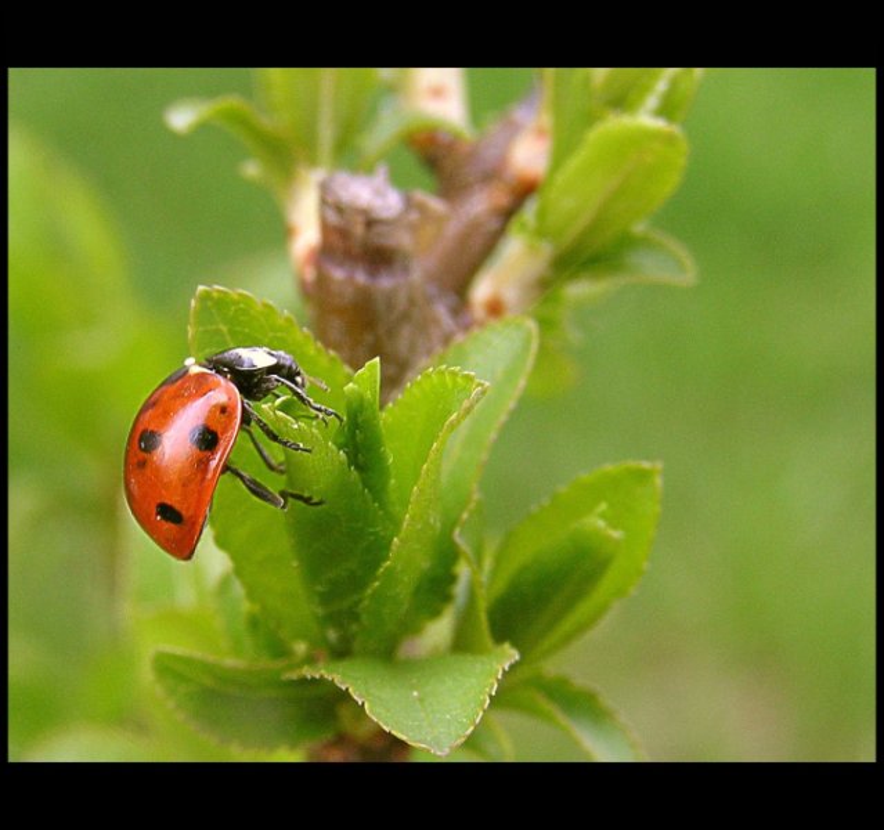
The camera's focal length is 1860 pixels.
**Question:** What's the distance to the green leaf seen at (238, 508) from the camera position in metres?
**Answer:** 0.06 m

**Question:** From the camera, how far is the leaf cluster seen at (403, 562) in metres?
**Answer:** 0.05 m

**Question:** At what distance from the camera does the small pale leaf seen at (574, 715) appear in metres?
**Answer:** 0.06 m

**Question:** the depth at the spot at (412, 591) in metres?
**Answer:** 0.06 m

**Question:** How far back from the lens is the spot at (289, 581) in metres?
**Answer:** 0.06 m

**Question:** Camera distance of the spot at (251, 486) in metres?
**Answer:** 0.06 m

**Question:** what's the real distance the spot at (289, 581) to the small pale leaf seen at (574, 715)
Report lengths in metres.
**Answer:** 0.01 m

